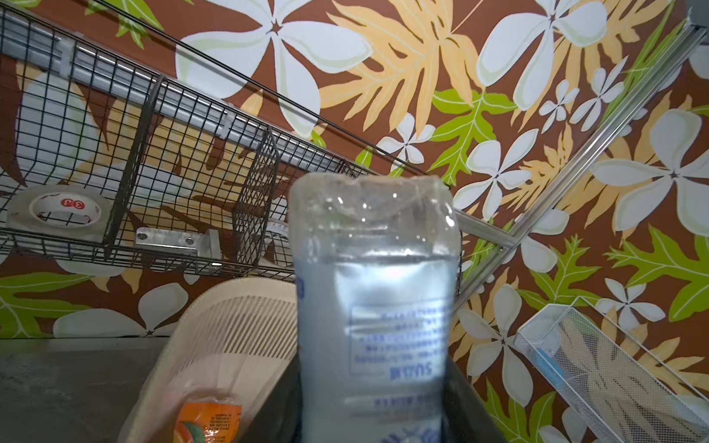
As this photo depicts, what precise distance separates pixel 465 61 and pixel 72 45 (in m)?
0.441

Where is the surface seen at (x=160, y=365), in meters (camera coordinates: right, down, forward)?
(-0.128, 0.088, 0.204)

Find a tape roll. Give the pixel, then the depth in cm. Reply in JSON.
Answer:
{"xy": [63, 212], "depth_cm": 26.6}

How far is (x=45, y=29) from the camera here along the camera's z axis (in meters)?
0.237

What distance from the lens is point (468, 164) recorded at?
0.549 metres

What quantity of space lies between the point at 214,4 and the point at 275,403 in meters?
0.341

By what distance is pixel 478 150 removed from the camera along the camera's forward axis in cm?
53.5

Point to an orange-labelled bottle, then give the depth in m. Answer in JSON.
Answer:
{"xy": [203, 434], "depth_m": 0.314}

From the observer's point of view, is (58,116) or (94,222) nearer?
(94,222)

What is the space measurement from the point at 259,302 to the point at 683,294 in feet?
2.422

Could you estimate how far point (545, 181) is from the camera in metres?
0.690

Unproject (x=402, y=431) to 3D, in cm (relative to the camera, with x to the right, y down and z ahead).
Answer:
(1.2, 4.9, 7.5)

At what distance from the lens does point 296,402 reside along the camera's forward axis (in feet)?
0.271

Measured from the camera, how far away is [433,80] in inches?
16.24

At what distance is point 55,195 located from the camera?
0.269 metres

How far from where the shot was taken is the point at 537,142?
1.928 feet

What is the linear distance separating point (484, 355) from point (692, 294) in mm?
446

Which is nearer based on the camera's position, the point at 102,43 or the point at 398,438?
the point at 398,438

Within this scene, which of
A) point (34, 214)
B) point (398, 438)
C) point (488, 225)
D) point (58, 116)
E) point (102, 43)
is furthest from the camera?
point (488, 225)
